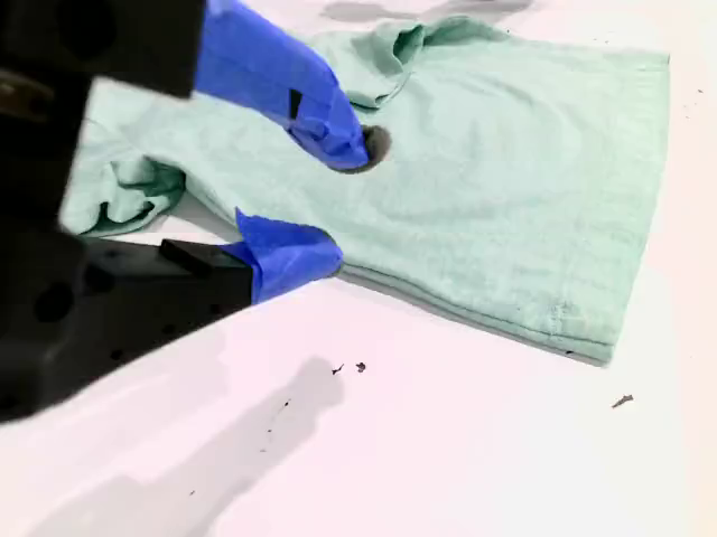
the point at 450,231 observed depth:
26.9 centimeters
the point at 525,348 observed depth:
23.3 centimeters
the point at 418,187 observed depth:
28.8 centimeters
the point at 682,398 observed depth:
21.2 centimeters
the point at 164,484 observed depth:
21.0 centimeters
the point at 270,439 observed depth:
21.9 centimeters
